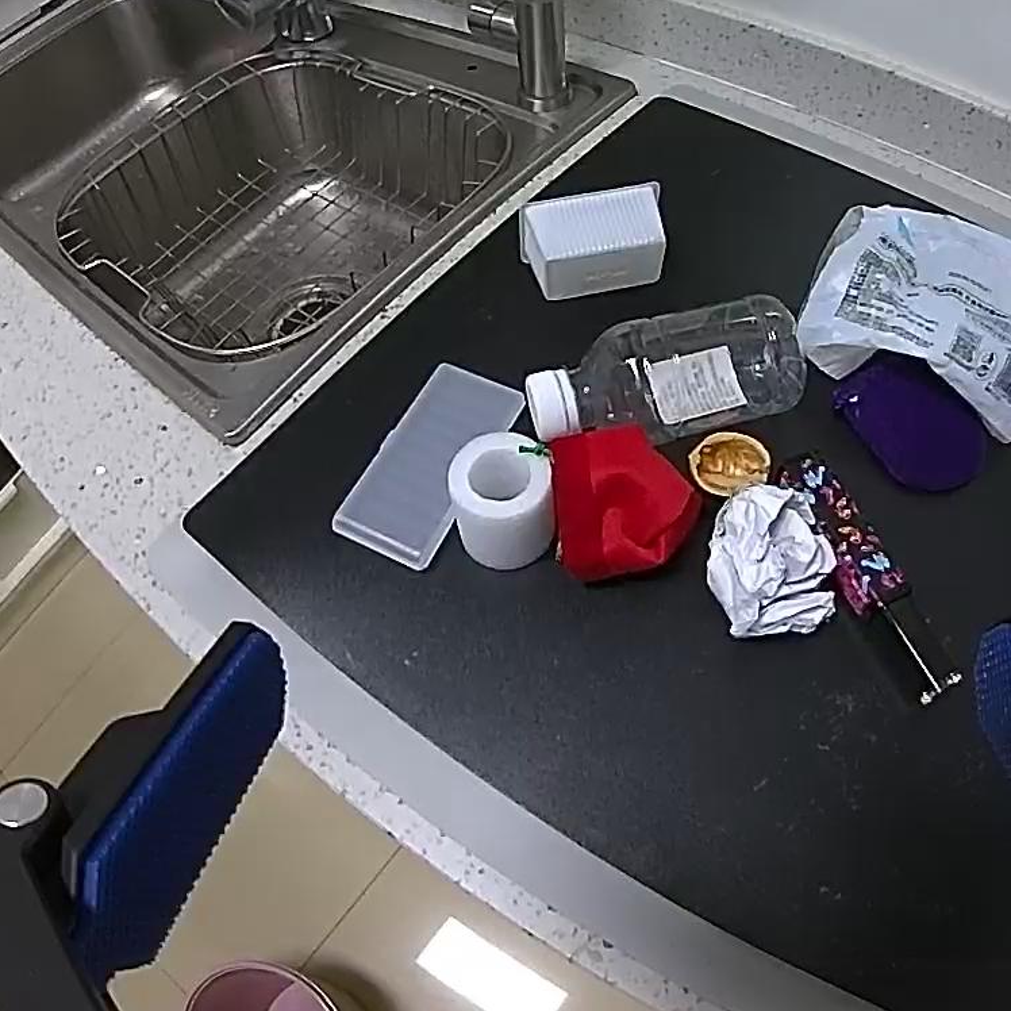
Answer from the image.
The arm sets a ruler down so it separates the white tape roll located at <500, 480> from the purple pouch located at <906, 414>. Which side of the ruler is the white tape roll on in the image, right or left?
Left
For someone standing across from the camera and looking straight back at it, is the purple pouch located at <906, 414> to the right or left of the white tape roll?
Left
